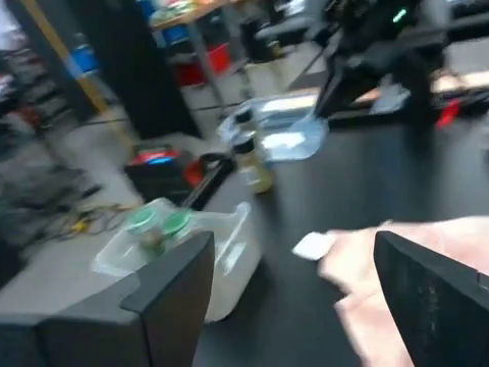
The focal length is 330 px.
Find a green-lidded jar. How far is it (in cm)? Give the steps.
Pixel: (142, 224)
Opposite edges: (133, 213), (163, 243)
Apparent size = sqrt((163 - 133)^2 + (243 - 213)^2) = 42 px
Real size: about 5.8 cm
Depth = focal length * real size / apparent size = 330 * 5.8 / 42 = 45.6 cm
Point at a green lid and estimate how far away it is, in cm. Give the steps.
Pixel: (177, 220)
Opposite edges: (164, 234), (187, 211)
Apparent size = sqrt((187 - 164)^2 + (234 - 211)^2) = 33 px
Real size: about 3.9 cm
Depth = focal length * real size / apparent size = 330 * 3.9 / 33 = 39.0 cm
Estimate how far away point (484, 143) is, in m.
0.51
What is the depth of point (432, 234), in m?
0.39
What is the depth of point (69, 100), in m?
4.54
